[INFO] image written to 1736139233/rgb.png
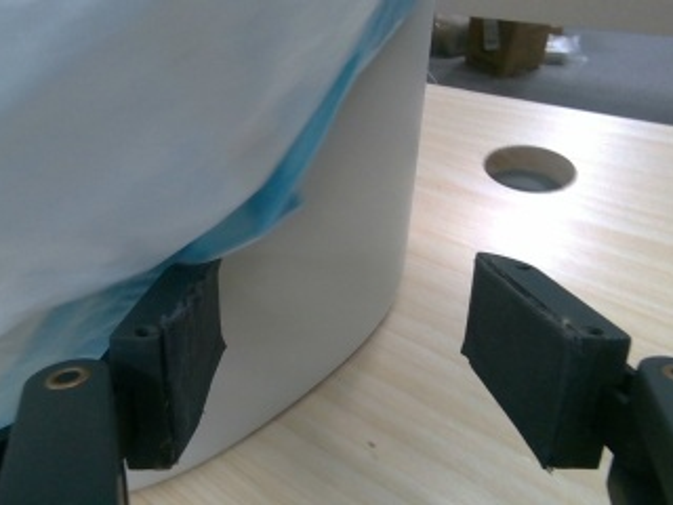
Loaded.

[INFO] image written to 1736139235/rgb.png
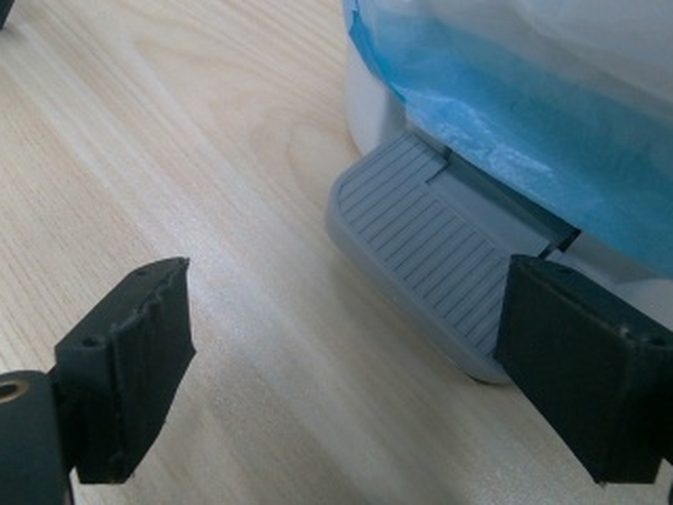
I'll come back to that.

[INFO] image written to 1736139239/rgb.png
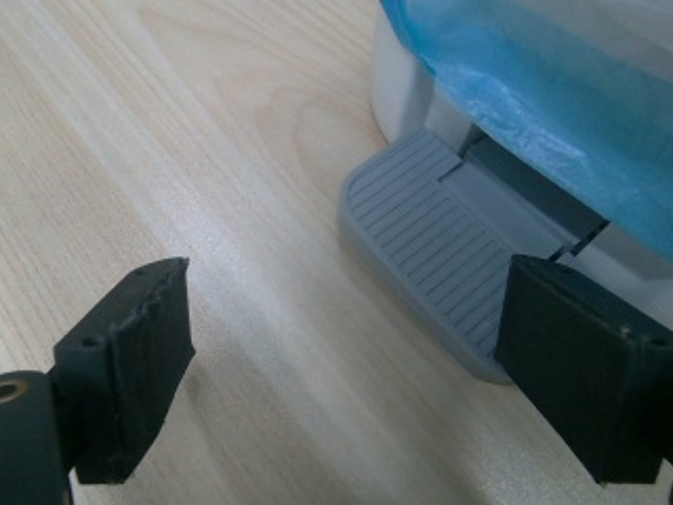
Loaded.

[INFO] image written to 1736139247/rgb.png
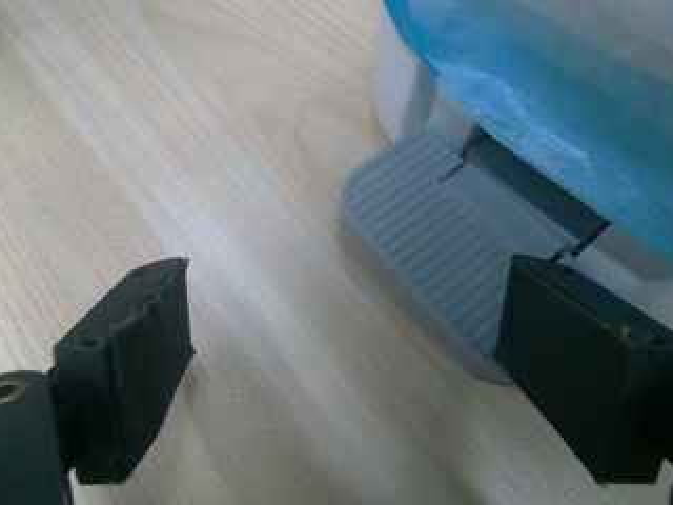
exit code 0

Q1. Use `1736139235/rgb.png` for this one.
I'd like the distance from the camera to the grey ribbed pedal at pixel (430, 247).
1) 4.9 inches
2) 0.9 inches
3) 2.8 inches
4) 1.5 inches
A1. 1)

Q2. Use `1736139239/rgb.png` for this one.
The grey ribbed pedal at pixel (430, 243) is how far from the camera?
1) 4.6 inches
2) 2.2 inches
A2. 1)

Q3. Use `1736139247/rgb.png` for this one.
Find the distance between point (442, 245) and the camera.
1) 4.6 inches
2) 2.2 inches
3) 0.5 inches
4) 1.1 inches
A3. 1)

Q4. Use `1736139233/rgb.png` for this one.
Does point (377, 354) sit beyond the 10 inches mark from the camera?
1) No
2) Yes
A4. 1)

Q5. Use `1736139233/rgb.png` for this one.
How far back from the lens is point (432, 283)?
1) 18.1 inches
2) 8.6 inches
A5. 2)

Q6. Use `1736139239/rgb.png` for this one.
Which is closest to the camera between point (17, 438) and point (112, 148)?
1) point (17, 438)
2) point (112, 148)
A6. 1)

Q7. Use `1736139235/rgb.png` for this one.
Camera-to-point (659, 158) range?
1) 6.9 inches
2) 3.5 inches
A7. 2)

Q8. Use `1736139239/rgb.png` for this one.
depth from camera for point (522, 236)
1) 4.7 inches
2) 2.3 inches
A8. 1)

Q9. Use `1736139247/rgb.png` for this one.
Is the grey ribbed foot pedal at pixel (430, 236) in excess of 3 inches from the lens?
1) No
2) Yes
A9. 2)

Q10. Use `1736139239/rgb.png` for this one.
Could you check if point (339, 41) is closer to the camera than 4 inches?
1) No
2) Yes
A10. 1)

